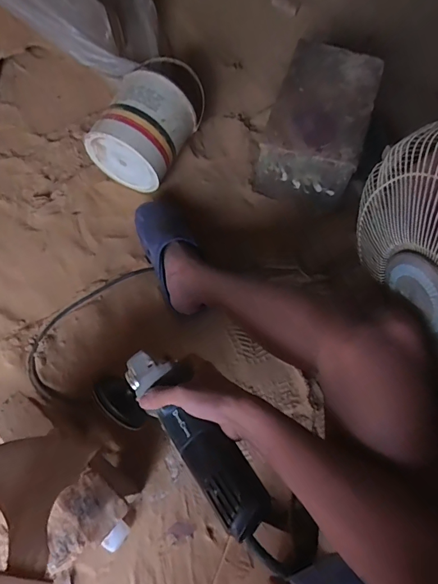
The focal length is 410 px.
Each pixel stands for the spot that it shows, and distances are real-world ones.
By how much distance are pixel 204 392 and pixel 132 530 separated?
0.366 meters

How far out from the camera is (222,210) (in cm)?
90.0

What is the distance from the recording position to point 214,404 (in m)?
0.463

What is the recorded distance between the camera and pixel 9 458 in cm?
48.2

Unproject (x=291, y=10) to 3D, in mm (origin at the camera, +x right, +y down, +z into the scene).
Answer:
(195, -759, 1097)

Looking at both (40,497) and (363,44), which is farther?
(363,44)

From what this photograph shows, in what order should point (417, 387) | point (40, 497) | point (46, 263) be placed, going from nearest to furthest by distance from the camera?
point (417, 387)
point (40, 497)
point (46, 263)

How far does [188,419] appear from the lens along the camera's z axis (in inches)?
19.02

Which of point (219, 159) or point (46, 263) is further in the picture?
point (219, 159)

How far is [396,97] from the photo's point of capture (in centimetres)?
104.4

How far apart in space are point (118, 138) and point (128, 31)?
425 millimetres

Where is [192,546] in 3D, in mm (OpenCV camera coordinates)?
(-43, 414, 661)

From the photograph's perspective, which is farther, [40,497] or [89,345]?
[89,345]

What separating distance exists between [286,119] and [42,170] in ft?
1.864

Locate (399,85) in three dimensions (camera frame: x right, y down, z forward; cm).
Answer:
(46.2, -52.9, 104.1)

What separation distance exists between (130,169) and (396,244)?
2.018ft

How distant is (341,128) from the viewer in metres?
0.798

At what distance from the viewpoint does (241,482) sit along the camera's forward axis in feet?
1.453

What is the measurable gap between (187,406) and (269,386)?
330 mm

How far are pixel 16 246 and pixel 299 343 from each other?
26.21 inches

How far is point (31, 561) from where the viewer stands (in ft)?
1.487

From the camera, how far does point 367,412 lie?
1.350 ft

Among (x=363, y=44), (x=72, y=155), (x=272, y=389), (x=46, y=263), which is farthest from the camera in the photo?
(x=363, y=44)
